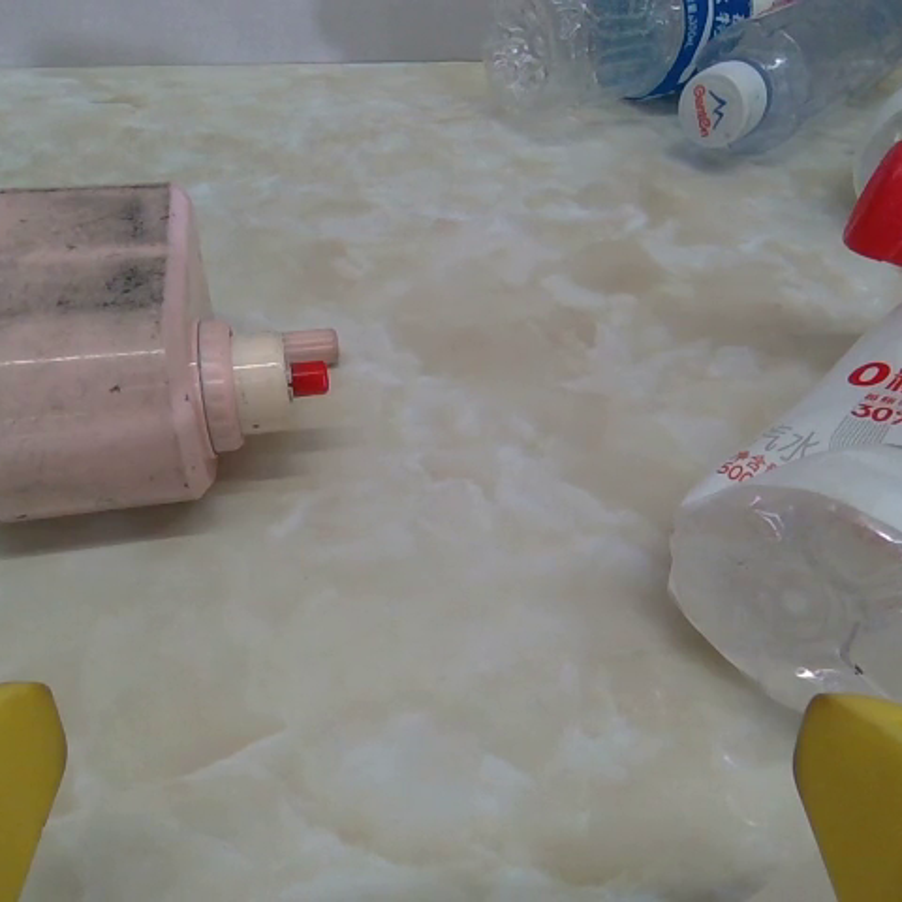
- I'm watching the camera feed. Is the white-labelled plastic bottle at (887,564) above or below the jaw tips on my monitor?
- Above.
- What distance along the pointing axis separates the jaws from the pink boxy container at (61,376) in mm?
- Roughly 78 millimeters.
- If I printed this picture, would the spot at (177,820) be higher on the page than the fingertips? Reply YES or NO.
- NO.
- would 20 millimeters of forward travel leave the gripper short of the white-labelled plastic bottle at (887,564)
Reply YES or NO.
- YES.
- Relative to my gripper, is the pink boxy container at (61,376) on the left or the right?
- Left.
